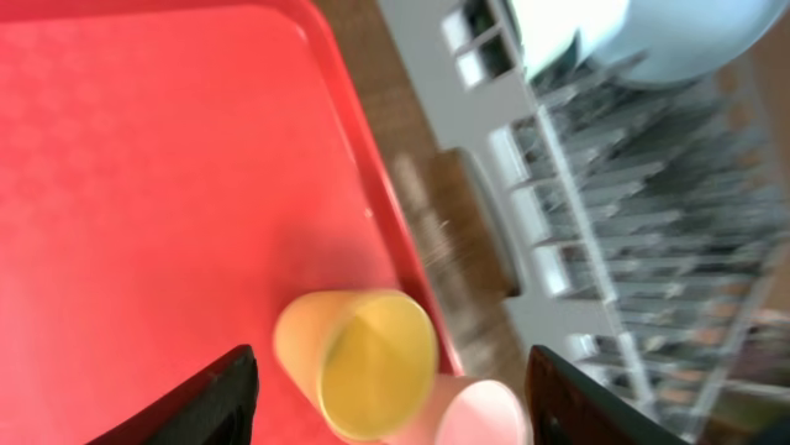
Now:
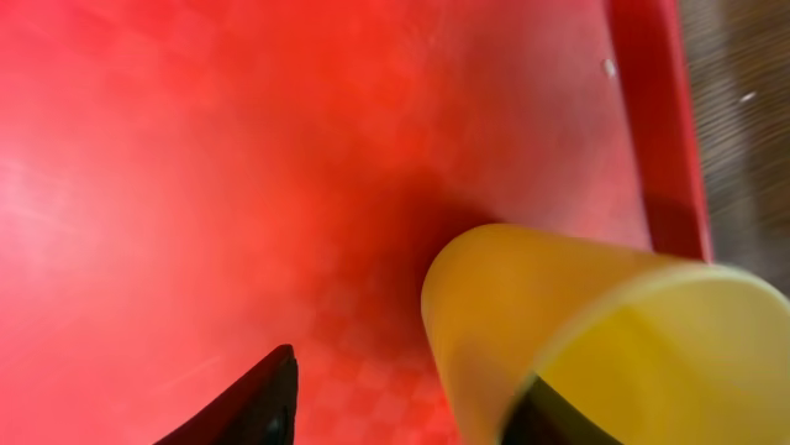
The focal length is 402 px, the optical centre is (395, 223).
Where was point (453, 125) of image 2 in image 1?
[286, 246]
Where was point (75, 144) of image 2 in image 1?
[64, 268]
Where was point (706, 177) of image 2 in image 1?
[434, 264]
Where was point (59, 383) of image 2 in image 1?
[23, 428]
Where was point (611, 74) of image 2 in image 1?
[369, 216]
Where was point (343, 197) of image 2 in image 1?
[225, 289]
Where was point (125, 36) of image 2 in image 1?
[102, 211]
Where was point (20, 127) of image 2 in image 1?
[31, 261]
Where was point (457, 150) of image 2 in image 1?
[289, 259]
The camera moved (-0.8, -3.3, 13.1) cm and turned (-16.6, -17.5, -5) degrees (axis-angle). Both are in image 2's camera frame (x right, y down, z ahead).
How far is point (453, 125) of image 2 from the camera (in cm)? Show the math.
In image 1: (286, 246)
Lens distortion: small
Without the rotation = (286, 246) rotated by (16.6, 17.5, 5) degrees = (414, 124)
Disparity in x = 414 - 453 = -39 px
Pixels from centre = 414 - 395 = 19 px
Depth = (focal length · move right - pixels from centre · move ahead) / disparity = (402 · (-0.8) - 19 · 13.1) / (-39) = (-321.6 - 248.9) / (-39) = -570.5 / (-39) = 14.6 cm
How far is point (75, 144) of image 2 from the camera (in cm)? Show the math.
In image 1: (64, 268)
Lens distortion: small
Without the rotation = (64, 268) rotated by (16.6, 17.5, 5) degrees = (232, 132)
Disparity in x = 232 - 75 = 157 px
Pixels from centre = 232 - 395 = -163 px
Depth = (focal length · move right - pixels from centre · move ahead) / disparity = (402 · (-0.8) - (-163) · 13.1) / 157 = (-321.6 - (-2135.3)) / 157 = 1813.7 / 157 = 11.6 cm
